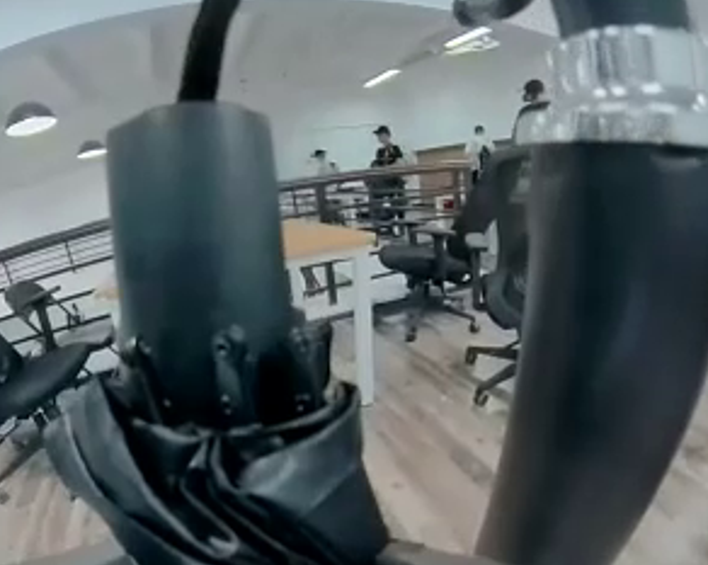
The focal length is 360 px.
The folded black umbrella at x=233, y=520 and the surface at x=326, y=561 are 2.6cm apart.
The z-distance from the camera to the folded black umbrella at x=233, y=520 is 6.0cm.
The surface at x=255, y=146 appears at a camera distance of 8.5cm.
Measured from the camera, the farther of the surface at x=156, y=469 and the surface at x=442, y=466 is the surface at x=442, y=466.
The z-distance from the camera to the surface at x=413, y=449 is 136.9cm.
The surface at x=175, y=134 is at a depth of 7.3cm.
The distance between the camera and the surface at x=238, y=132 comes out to 8.1cm.
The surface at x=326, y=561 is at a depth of 6.8cm.
